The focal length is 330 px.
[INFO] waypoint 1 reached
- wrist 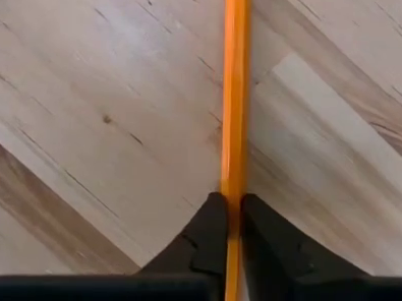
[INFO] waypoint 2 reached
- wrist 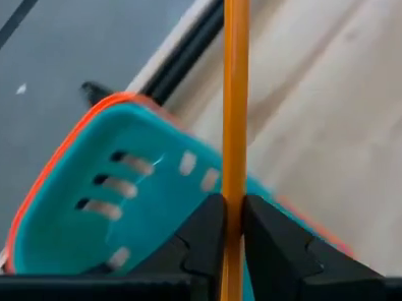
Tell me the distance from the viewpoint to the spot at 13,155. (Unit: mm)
1438 millimetres
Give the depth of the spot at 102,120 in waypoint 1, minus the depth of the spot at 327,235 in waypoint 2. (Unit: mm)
-157 millimetres
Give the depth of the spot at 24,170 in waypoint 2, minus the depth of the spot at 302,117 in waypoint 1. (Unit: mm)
1299 millimetres
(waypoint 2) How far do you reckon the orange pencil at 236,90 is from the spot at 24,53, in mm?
1693 millimetres
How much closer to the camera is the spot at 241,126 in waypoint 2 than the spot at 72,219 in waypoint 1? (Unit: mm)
20 millimetres
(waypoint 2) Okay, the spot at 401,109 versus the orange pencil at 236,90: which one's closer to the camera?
The orange pencil at 236,90
